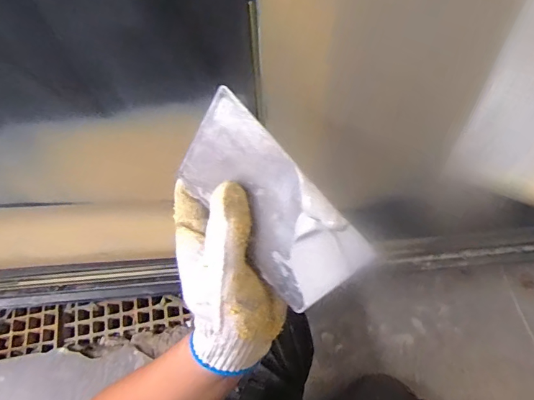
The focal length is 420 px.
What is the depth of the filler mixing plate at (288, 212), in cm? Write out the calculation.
Endpoints: (199, 126), (342, 284)
Real size ≈ 14.0 cm
Size in pixels = √((342 − 199)² + (284 − 126)²) = 213 px
Distance = focal length × real size / size in pixels = 420 × 14.0 / 213 = 27.6 cm
